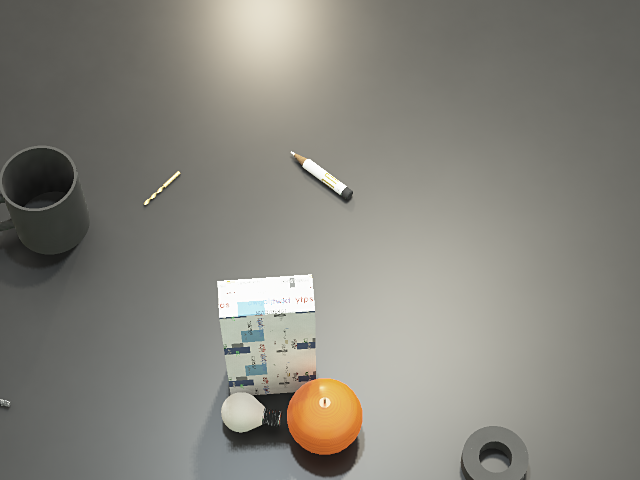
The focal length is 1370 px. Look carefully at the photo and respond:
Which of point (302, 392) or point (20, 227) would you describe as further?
point (20, 227)

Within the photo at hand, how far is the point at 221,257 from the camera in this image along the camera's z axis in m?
1.45

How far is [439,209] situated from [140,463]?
418 millimetres

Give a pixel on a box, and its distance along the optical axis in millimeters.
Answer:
(268, 333), 1252 millimeters

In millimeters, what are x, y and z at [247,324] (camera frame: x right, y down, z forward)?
(-65, 76, 1232)

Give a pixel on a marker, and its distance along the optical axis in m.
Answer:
(324,176), 1.486 m

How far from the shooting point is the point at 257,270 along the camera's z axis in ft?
4.73

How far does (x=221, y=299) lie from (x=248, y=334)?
0.156 feet

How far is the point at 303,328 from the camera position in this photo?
4.096 ft

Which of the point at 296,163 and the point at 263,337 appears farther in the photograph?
the point at 296,163

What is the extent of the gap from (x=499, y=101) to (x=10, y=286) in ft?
1.89

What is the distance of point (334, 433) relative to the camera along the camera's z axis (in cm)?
129.1

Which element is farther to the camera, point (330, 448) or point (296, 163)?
point (296, 163)

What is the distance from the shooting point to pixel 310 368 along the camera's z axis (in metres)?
1.33

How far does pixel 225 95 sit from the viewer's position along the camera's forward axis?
1.55m

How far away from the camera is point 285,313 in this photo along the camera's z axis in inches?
48.00

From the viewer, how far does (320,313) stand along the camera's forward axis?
141.6 centimetres

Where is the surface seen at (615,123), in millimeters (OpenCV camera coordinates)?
(329, -130, 1533)

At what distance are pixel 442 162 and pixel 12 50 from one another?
1.683ft
